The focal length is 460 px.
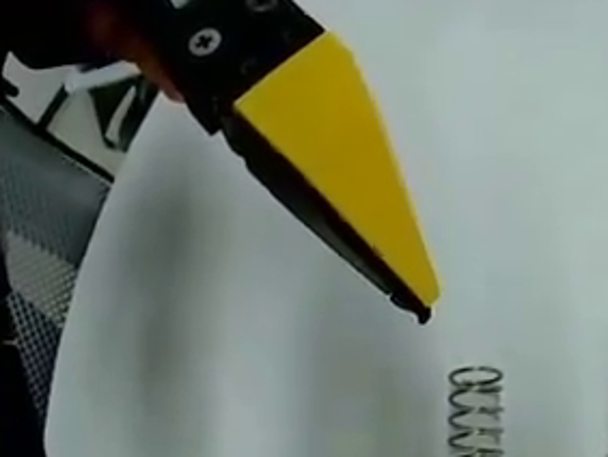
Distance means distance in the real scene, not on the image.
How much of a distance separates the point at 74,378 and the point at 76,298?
39 millimetres

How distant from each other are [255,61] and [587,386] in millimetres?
125

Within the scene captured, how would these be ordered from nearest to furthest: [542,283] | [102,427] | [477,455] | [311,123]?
1. [311,123]
2. [477,455]
3. [542,283]
4. [102,427]

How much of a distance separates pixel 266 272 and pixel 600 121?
0.154m

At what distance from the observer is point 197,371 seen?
0.155 metres

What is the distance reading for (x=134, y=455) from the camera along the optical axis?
0.146m

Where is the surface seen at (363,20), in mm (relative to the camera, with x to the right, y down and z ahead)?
(26, -125, 253)

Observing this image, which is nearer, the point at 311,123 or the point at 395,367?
the point at 311,123

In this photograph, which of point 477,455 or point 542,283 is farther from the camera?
point 542,283

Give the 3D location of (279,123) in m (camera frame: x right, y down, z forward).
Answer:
(-0.004, -0.016, 0.070)

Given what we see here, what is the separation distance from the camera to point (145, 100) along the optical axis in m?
0.814

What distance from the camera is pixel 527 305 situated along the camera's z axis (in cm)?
13.2

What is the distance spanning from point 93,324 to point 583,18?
30.0cm

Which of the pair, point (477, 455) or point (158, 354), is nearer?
point (477, 455)

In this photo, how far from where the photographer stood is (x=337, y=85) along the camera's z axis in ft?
0.234

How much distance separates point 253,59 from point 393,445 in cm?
10.9

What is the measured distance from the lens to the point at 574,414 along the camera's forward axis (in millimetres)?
108

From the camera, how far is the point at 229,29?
74 millimetres

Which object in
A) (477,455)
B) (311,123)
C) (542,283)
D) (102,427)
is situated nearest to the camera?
(311,123)

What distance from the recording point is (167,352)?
0.538ft

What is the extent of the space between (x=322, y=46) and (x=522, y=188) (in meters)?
0.117

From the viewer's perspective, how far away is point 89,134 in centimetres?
92.2

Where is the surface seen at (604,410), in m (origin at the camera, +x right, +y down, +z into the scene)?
(0.087, 0.053, 0.105)
